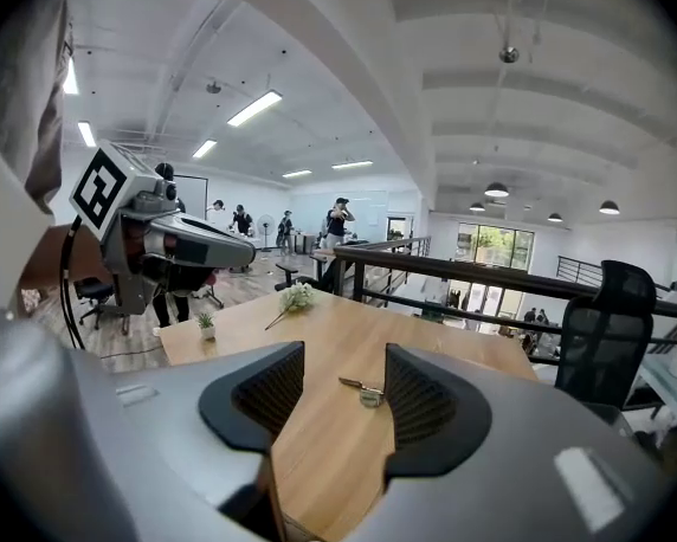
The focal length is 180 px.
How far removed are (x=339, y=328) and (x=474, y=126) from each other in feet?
16.020

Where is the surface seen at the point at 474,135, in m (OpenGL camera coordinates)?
(3.071, 3.014, -2.807)

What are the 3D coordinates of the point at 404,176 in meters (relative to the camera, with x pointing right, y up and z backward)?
(2.068, 2.941, -5.000)

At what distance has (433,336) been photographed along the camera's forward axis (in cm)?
64.6

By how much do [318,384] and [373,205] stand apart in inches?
224.32

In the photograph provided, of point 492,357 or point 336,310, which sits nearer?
point 492,357

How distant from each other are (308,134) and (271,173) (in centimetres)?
268.3

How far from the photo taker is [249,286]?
322.8cm

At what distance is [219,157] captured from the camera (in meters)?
4.540

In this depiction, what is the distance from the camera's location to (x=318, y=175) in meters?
5.883

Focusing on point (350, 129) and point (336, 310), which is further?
point (350, 129)

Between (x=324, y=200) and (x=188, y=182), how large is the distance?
182.83 inches

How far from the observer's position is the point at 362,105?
3.654 feet

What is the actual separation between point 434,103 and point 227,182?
6197 mm

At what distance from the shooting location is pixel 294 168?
19.881 ft

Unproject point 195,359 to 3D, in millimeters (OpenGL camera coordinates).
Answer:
(-419, -266, -422)

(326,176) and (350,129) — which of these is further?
(326,176)

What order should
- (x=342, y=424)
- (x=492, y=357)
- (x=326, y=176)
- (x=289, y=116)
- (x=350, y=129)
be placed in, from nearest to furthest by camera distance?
(x=342, y=424) → (x=492, y=357) → (x=289, y=116) → (x=350, y=129) → (x=326, y=176)

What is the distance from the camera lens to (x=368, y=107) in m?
1.128

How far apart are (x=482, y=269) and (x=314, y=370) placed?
0.807 metres

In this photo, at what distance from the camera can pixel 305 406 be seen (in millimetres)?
356

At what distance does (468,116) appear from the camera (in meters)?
2.411

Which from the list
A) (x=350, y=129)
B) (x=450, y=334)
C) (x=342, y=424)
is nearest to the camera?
(x=342, y=424)
